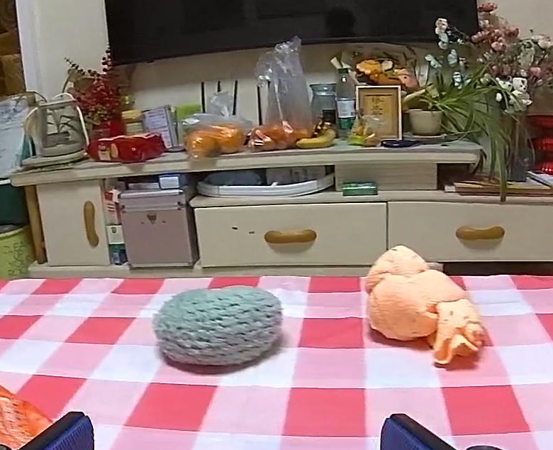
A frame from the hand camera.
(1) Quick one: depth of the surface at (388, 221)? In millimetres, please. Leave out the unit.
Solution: 1374
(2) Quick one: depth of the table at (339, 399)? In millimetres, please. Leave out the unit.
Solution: 348
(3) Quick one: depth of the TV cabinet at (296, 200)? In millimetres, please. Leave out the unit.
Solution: 1395
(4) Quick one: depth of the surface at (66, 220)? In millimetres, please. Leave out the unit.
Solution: 1529
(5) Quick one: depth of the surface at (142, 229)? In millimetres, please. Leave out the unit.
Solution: 1464
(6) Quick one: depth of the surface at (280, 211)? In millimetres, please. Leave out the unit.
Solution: 1403
